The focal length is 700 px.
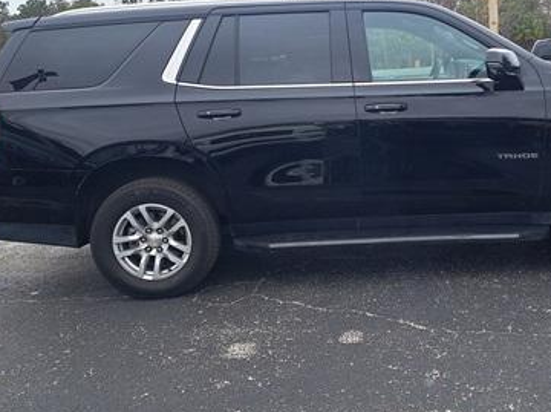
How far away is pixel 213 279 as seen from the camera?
5.19m

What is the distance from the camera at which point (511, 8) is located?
63.6 m

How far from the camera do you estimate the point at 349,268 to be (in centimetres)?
520

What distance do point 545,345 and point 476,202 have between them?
1.27 meters

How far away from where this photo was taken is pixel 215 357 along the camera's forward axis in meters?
3.86

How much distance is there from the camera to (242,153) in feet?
15.2

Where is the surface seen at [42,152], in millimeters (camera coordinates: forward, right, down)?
(4765, -1513, -356)

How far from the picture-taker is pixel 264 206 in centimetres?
473

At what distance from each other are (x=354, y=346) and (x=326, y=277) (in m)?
1.22

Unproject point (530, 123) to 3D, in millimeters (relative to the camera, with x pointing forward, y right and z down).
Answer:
(4479, 1689, -547)

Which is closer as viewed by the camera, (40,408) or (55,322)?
(40,408)

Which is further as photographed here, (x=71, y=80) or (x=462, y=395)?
(x=71, y=80)

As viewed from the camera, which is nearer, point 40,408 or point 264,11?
point 40,408

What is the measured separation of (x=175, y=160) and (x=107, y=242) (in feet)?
2.30

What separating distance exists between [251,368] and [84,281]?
2.21 metres

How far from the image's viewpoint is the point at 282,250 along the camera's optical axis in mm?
4786

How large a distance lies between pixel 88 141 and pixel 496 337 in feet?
9.27

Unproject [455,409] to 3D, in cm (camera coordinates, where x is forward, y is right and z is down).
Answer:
(310, 80, 91)

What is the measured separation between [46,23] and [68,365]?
2333 mm

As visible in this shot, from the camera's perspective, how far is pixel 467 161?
4.56 metres

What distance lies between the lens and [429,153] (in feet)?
14.9
